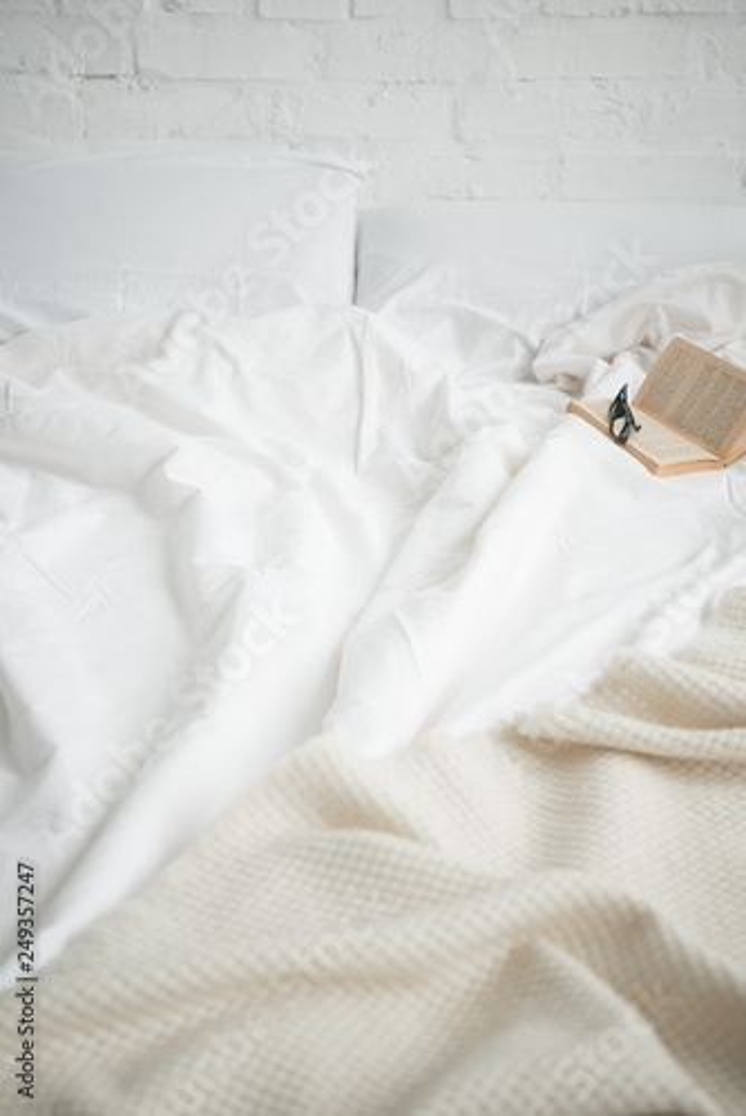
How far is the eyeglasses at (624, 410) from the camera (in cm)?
132.9
